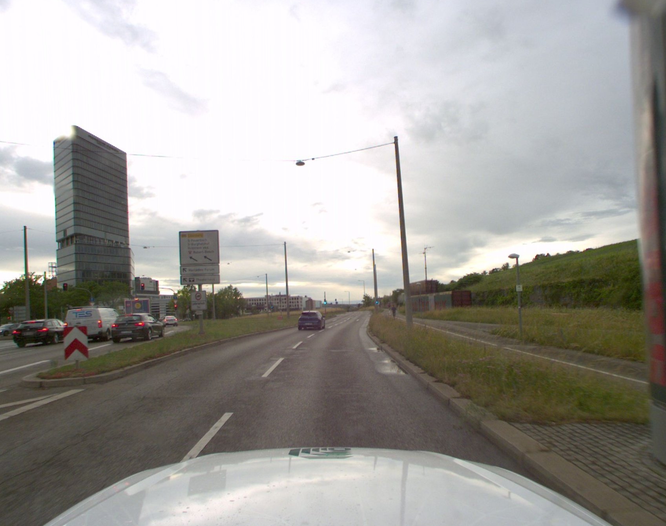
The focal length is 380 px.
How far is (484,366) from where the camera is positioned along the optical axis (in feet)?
20.4

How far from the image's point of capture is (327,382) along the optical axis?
7.29 meters

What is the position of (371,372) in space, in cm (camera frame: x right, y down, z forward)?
(81, 242, 831)

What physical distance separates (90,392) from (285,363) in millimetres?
4578

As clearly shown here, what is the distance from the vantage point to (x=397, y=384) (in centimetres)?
706

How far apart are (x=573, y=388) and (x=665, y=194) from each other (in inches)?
118

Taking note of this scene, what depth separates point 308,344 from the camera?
48.1ft

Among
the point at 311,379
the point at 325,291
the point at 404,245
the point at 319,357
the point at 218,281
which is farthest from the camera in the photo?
the point at 325,291

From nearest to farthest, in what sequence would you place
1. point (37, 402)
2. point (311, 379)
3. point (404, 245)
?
point (37, 402) < point (311, 379) < point (404, 245)

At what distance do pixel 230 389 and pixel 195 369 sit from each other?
257 cm

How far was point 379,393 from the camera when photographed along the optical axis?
633cm

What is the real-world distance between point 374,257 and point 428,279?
1155 centimetres

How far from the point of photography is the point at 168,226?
1971 cm

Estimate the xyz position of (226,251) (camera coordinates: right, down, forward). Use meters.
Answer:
(-5.81, -0.59, 20.28)

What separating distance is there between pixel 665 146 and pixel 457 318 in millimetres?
33979

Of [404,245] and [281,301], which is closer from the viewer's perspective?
[404,245]

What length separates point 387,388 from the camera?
6.67 meters

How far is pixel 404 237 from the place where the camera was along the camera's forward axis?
76.4ft

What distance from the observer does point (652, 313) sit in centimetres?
336

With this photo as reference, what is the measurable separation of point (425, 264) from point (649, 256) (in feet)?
216

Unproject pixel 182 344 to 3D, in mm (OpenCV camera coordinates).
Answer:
(-5690, 2990, 13726)

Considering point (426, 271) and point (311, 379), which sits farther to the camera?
point (426, 271)

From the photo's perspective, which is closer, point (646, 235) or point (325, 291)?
point (646, 235)
